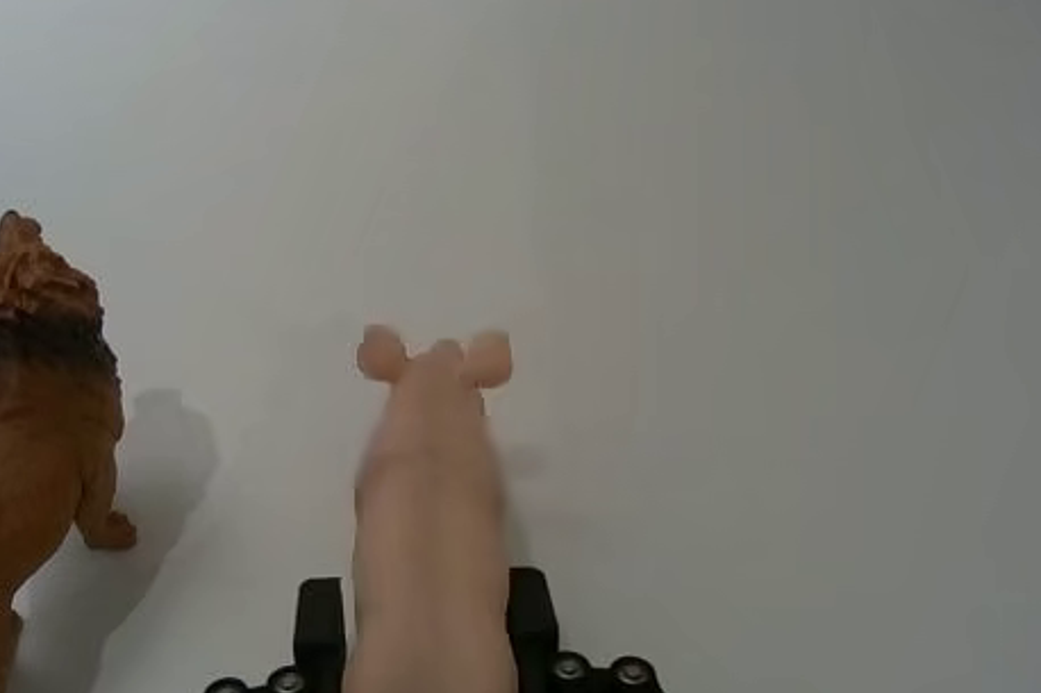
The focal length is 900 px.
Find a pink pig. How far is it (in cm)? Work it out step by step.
Pixel: (428, 519)
Edge pixels: (353, 556), (507, 556)
Apparent size = 507 - 353 = 154 px
Physical size ≈ 2.8 cm
Depth = focal length × physical size / apparent size = 900 × 2.8 / 154 = 16.4 cm
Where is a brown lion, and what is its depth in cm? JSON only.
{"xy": [3, 494], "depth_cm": 16.2}
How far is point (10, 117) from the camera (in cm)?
29.5
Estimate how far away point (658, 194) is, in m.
0.264
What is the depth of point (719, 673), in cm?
18.5
